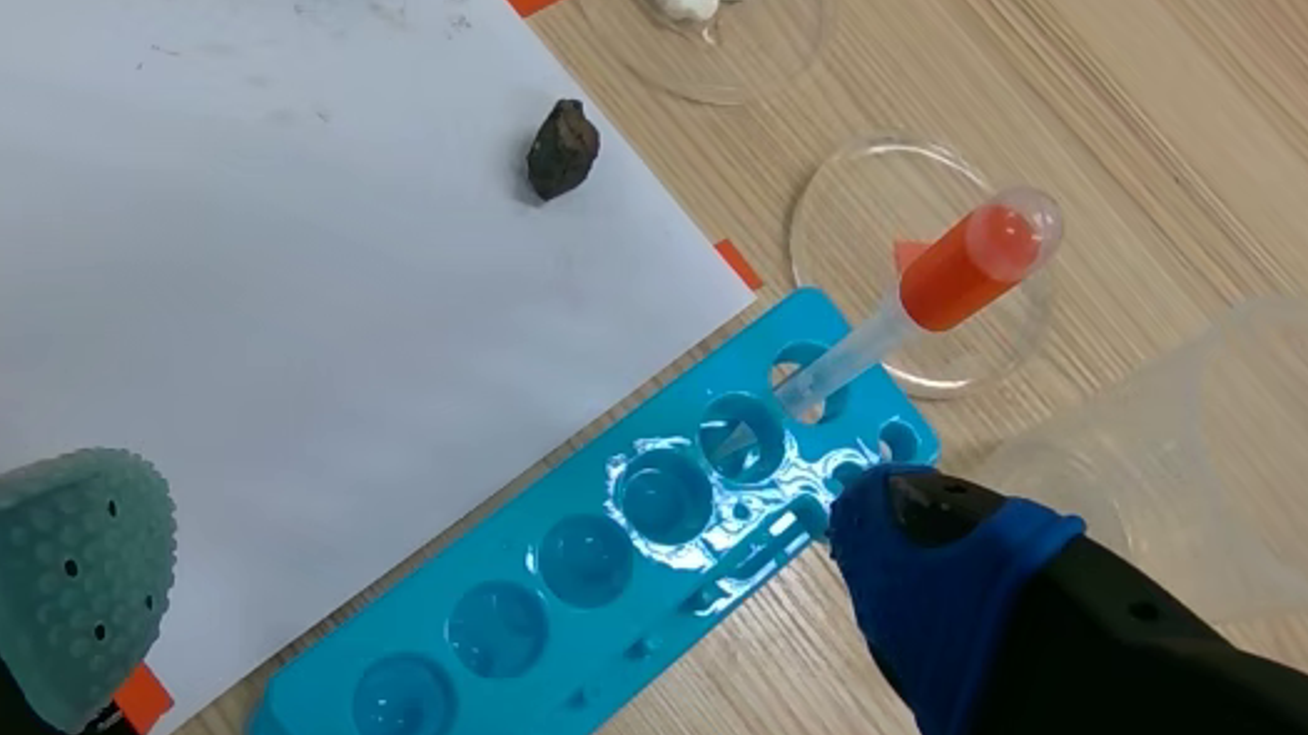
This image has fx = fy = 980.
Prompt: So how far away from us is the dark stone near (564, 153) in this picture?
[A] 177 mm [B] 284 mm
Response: B

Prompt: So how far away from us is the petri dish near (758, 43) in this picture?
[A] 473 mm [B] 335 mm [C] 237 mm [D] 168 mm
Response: B

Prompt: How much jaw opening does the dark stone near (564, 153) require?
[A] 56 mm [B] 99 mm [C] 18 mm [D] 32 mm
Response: C

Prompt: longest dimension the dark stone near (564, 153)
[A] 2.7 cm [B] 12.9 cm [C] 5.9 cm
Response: A

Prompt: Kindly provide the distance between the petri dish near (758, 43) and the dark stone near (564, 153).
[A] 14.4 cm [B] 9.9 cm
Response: B

